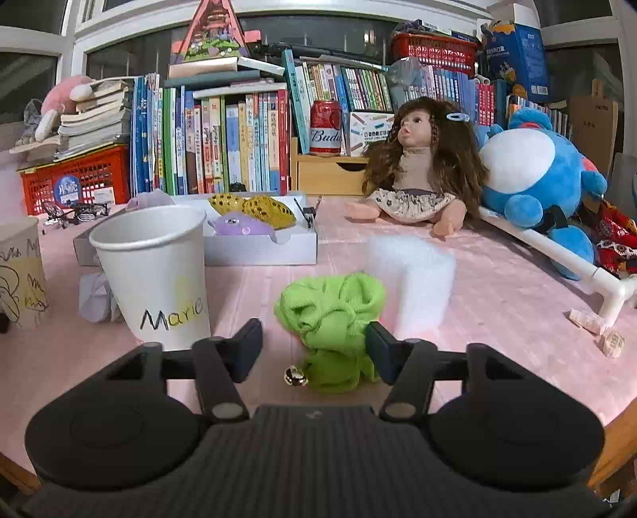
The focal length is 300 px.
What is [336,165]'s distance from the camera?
1.955 feet

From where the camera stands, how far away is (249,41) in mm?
567

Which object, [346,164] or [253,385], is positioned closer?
[253,385]

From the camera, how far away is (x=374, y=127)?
1.888 feet

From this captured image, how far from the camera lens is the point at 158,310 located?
148 millimetres

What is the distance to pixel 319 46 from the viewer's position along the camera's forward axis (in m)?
0.713

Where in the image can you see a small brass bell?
[296, 377]

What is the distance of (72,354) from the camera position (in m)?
0.159

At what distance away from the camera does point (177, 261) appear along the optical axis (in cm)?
14.5

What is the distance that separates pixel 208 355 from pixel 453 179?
1.396ft

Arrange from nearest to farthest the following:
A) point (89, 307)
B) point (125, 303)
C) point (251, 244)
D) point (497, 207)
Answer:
1. point (125, 303)
2. point (89, 307)
3. point (251, 244)
4. point (497, 207)

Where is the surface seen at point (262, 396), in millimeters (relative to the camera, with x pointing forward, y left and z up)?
(155, 31, -82)

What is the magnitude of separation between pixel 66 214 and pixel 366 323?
27.12 inches

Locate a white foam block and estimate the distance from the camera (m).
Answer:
[410, 279], 0.183 m

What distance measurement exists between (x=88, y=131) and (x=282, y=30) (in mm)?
582

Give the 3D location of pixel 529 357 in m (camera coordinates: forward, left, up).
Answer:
(0.171, -0.162, -0.078)

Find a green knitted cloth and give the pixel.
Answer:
(334, 323)

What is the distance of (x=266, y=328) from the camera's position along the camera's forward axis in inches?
8.50

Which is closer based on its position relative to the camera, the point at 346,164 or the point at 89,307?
the point at 89,307

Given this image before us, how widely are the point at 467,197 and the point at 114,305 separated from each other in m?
0.447
